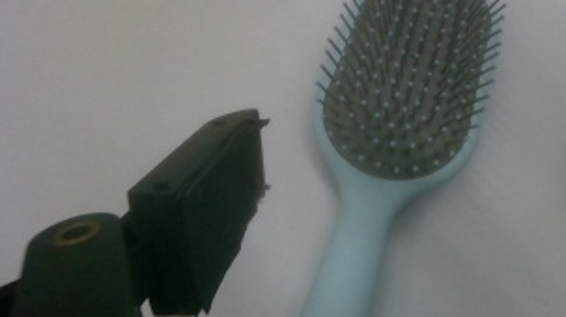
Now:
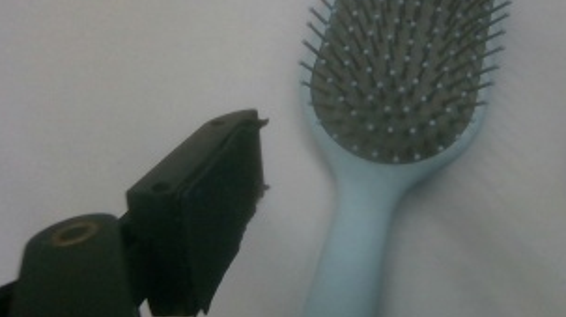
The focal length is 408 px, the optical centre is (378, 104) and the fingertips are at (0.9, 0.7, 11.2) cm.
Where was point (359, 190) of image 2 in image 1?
[360, 202]
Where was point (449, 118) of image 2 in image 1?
[444, 141]
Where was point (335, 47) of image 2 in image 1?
[347, 72]
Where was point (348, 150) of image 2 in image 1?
[353, 164]
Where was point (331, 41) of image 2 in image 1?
[345, 67]
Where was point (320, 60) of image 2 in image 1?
[334, 81]
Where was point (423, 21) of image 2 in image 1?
[425, 54]
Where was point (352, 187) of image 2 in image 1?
[353, 199]
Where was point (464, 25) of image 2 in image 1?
[460, 57]
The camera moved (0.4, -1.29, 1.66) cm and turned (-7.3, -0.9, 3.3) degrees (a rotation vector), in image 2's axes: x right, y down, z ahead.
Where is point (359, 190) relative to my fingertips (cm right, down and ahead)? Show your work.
Match in image 1: (360, 202)
Lens distortion: small
Corrected for the turn = (360, 202) rotated by (7.3, 0.9, -3.3) degrees = (371, 149)
Shift in y = 149 - 190 = -41 px
Pixels from centre = 149 - 104 = 45 px
Depth = (focal length × move down - pixels from centre × move ahead) / shift = (408 × (-1.29) - 45 × 1.66) / (-41) = (-526.32 - 74.7) / (-41) = -601.02 / (-41) = 14.7 cm
Right of the camera = (x - centre x) × depth / focal length = (359 - 378) × 14.7 / 408 = -0.7 cm
Down from the camera = (y - centre y) × depth / focal length = (190 - 104) × 14.7 / 408 = 3.1 cm
Offset = (right, down, depth) - fingertips = (-0.7, 3.1, 14.7) - (0.9, 0.7, 11.2) = (-1.6, 2.4, 3.5) cm
If I closed now, would that point be between the fingertips? no
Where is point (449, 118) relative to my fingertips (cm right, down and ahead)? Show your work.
Match in image 1: (444, 141)
Lens distortion: small
Corrected for the turn = (444, 141) rotated by (7.3, 0.9, -3.3) degrees = (451, 85)
Shift in y = 85 - 118 = -33 px
Pixels from centre = 85 - 104 = -19 px
Depth = (focal length × move down - pixels from centre × move ahead) / shift = (408 × (-1.29) - (-19) × 1.66) / (-33) = (-526.32 - (-31.54)) / (-33) = -494.78 / (-33) = 15.0 cm
Right of the camera = (x - centre x) × depth / focal length = (449 - 378) × 15.0 / 408 = 2.6 cm
Down from the camera = (y - centre y) × depth / focal length = (118 - 104) × 15.0 / 408 = 0.5 cm
Offset = (right, down, depth) - fingertips = (2.6, 0.5, 15.0) - (0.9, 0.7, 11.2) = (1.7, -0.2, 3.8) cm
If I closed now, would that point be between the fingertips? no
